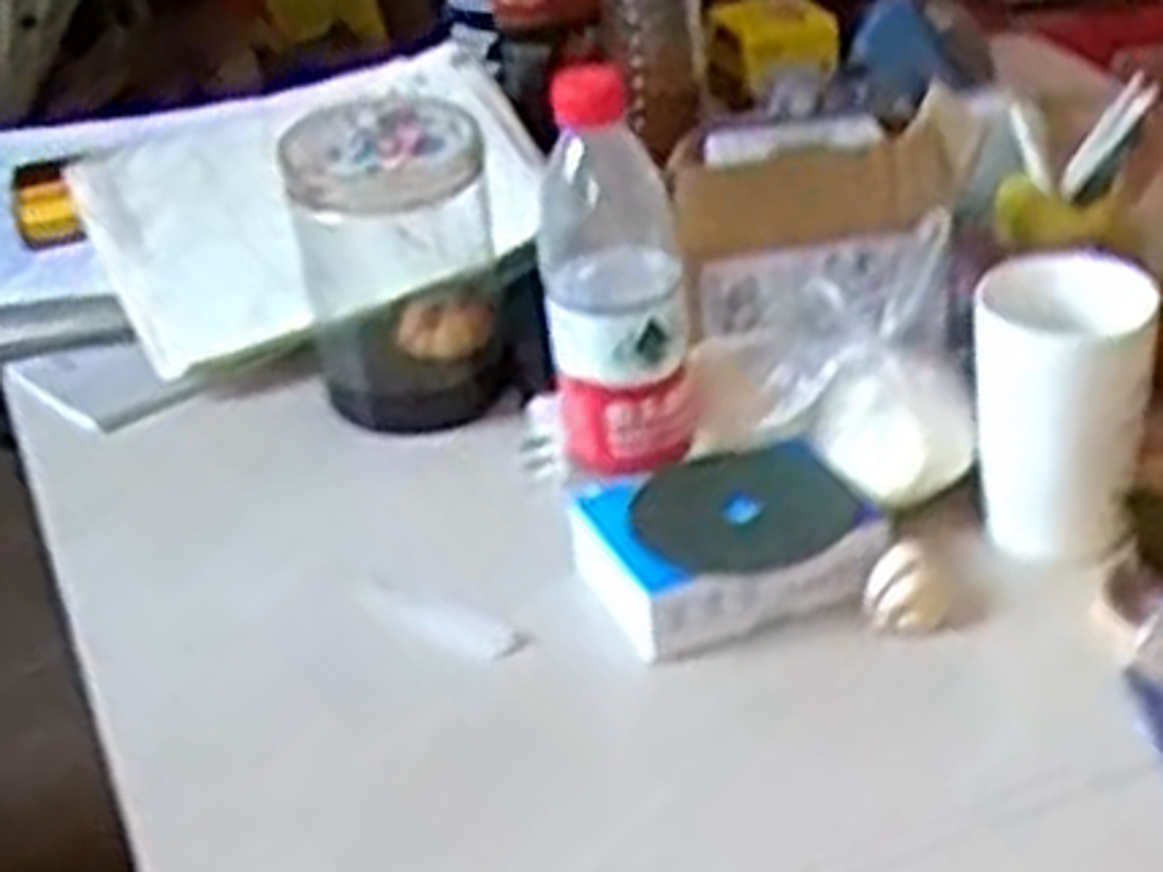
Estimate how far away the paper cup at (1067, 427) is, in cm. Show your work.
Endpoints: (1067, 252), (1067, 563)
Real span: about 14.6 cm
Apparent span = 563 - 252 = 311 px
Focal length: about 1990 px
Depth = focal length * real span / apparent span = 1990 * 14.6 / 311 = 93.4 cm
